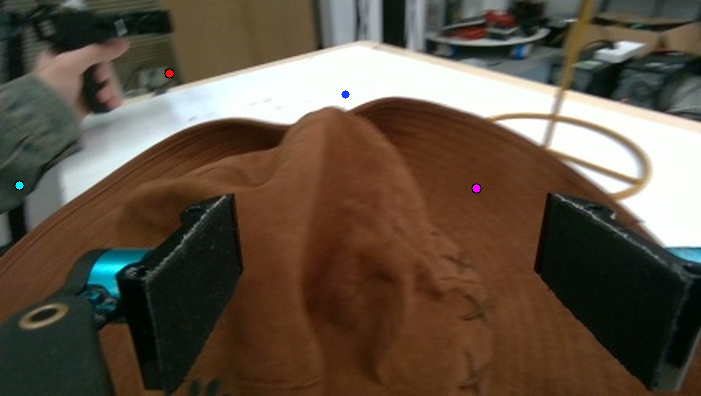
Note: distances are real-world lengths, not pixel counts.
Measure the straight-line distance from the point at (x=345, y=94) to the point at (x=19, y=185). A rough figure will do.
About 14 inches

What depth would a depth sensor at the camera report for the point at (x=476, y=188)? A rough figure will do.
About 10 inches

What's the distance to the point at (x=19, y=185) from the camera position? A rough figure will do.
About 13 inches

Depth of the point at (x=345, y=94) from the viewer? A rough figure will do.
About 19 inches

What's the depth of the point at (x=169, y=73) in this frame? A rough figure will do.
About 68 inches

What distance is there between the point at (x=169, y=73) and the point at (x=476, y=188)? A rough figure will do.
About 74 inches

